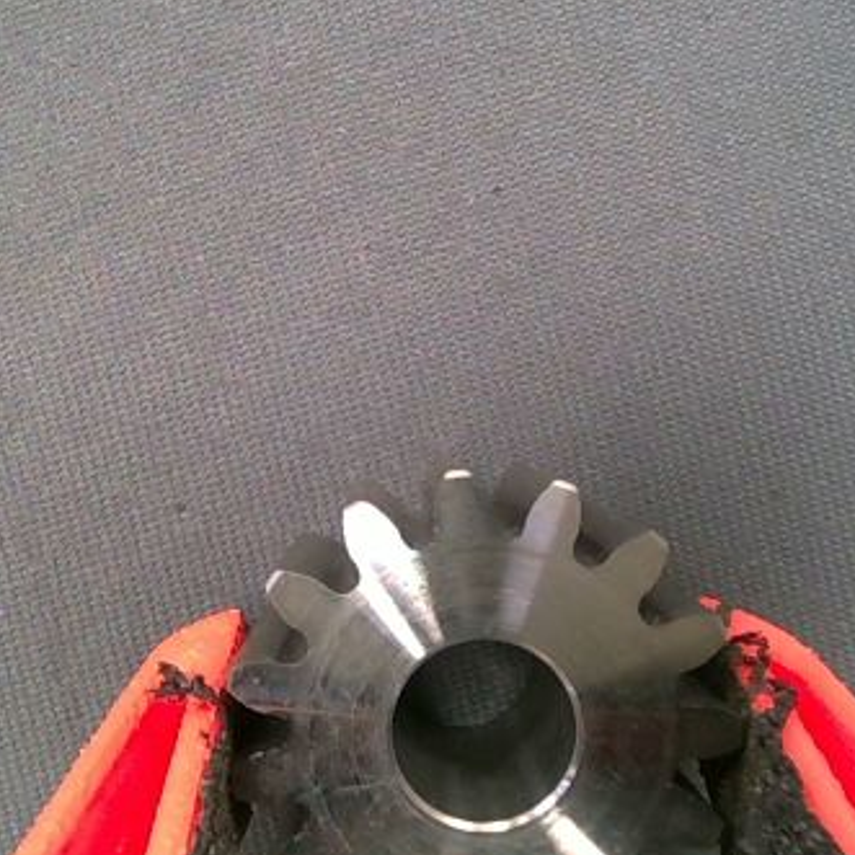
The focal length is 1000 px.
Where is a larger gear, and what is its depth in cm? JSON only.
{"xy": [499, 809], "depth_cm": 7.8}
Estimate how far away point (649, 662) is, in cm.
7.9
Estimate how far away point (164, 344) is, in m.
0.105
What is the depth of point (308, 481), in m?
0.106
